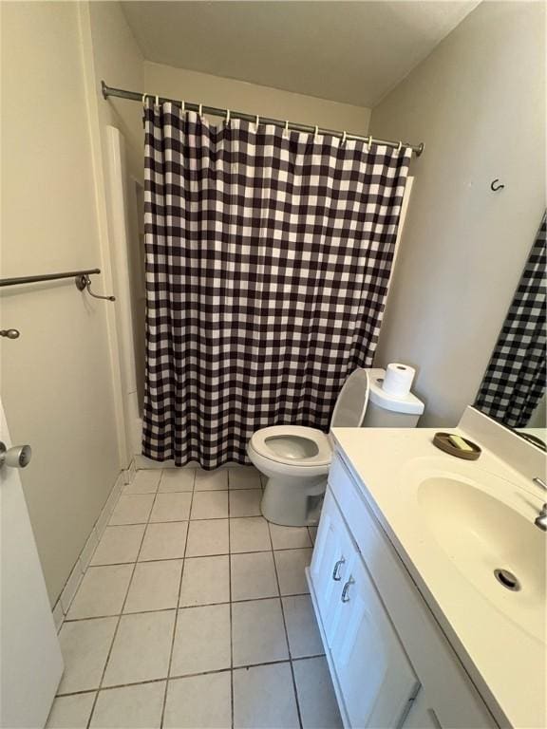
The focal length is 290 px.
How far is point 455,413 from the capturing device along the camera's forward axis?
1.18m

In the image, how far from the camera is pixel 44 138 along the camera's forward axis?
93 centimetres

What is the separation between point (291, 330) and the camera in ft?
5.30

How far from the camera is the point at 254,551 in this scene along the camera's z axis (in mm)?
1439

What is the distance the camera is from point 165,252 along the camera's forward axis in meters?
1.39

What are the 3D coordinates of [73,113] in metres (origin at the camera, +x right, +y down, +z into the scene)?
(-0.75, -0.94, 1.08)

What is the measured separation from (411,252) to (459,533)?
1.28 metres

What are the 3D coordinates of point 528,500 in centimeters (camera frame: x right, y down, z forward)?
(69, 37, 79)

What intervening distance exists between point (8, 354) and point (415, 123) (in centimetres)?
204

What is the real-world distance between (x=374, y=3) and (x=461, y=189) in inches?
32.3

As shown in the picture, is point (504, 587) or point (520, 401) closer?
point (504, 587)

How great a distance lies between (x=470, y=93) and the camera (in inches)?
45.9

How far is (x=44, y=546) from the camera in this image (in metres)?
0.99

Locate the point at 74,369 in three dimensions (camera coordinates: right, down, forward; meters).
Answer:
(-0.80, 0.02, 1.16)

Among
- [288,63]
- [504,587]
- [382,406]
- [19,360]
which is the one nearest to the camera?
[504,587]

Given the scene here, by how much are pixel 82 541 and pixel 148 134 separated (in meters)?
1.78

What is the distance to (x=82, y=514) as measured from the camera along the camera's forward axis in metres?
1.24

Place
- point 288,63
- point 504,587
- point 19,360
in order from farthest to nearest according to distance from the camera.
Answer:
point 288,63
point 19,360
point 504,587

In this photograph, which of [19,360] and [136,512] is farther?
[136,512]

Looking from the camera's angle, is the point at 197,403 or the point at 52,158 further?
the point at 197,403

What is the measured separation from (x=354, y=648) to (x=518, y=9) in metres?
2.11

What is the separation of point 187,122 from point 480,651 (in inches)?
71.9

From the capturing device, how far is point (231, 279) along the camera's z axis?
1452mm
